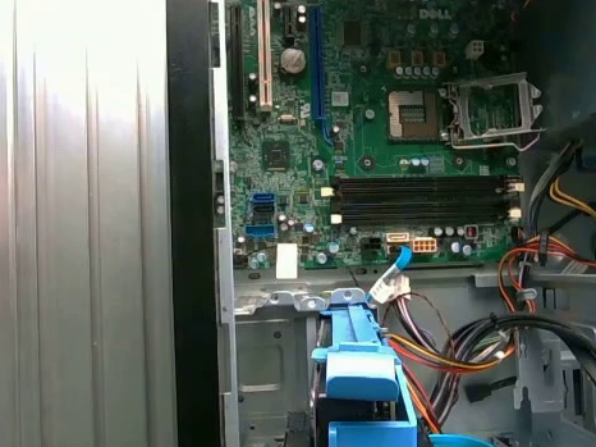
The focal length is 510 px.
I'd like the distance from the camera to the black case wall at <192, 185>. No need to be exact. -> about 231 mm
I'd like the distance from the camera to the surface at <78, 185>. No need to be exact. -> about 400 mm
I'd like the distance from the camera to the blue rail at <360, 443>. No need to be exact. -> about 116 mm
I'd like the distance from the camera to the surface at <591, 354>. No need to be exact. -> about 302 mm
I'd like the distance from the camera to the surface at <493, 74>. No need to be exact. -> about 405 mm
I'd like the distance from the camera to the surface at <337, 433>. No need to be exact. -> about 117 mm
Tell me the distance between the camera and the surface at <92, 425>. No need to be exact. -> about 386 mm
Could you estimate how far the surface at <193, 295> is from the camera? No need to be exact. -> about 227 mm
